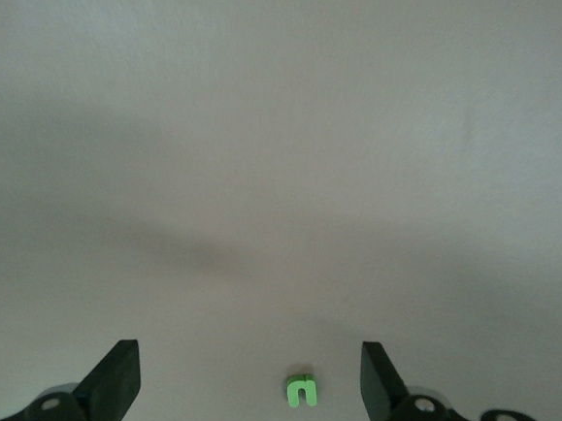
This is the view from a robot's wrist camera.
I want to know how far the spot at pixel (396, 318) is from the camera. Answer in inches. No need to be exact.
approx. 11 in
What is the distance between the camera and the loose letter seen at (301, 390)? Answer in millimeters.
approx. 303 mm
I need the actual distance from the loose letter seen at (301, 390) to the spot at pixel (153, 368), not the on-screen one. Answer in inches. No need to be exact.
approx. 5 in
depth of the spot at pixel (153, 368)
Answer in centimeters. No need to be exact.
approx. 30 cm
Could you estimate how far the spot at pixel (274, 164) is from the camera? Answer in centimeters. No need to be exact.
approx. 27 cm
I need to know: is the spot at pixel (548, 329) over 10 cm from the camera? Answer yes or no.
yes
